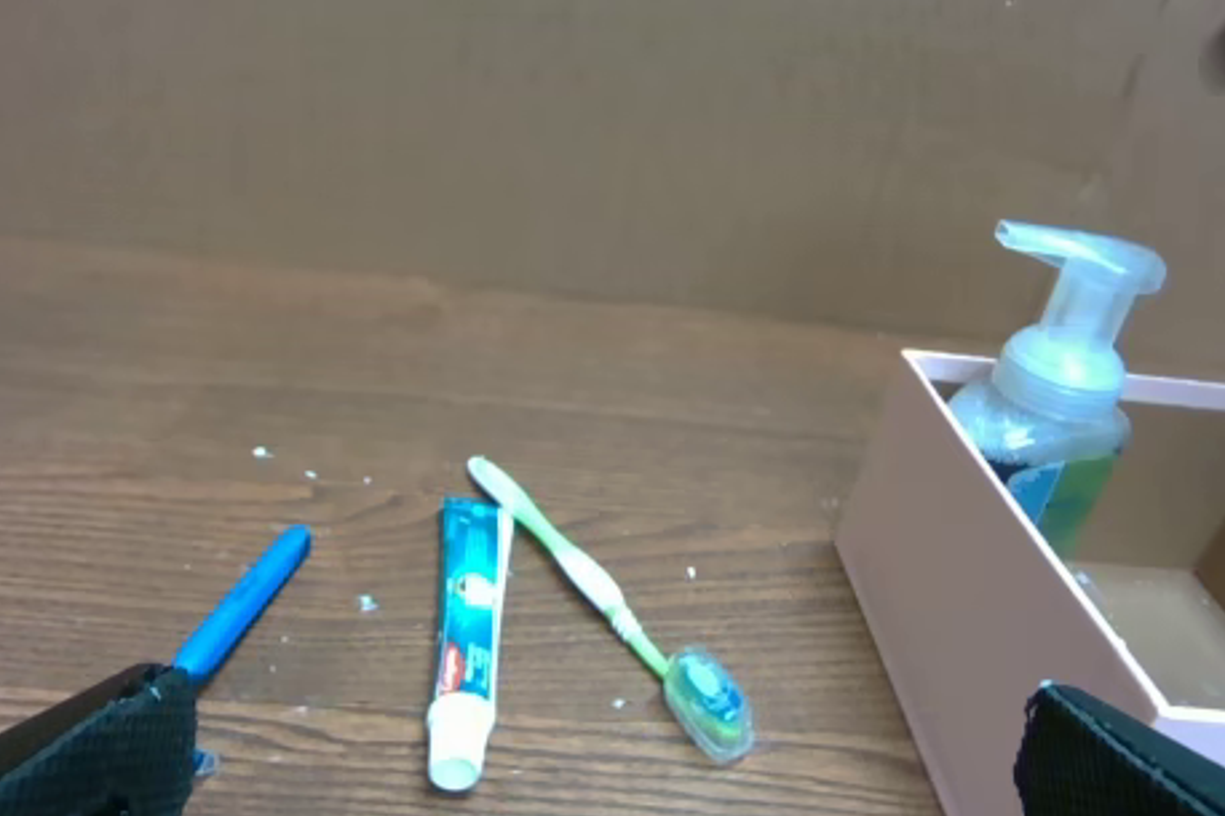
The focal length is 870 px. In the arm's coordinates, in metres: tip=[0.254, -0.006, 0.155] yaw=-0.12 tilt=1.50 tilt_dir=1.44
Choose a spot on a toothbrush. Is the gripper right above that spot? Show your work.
Toothbrush: at (702, 691)
Going straight down, the gripper lands: below the picture
Gap right in the picture: about 0.057 m
Gap up in the picture: about 0.144 m
Picture right, in the arm's axes = (cos(yaw), sin(yaw)) = (cos(-0.12), sin(-0.12)) = (0.993, -0.120)
Picture up, in the arm's axes = (-sin(yaw), cos(yaw)) = (0.120, 0.993)
Move = gap right * picture right + gap up * picture up = 0.057 * (0.993, -0.120) + 0.144 * (0.120, 0.993) = (0.074, 0.136) m
Goal = tip + move = (0.254, -0.006) + (0.074, 0.136) = (0.328, 0.130) m
Length of the move = sqrt(0.074^2 + 0.136^2) = 0.155 m
Lined up (within 0.02 m)? 0.155 >= 0.02, so no
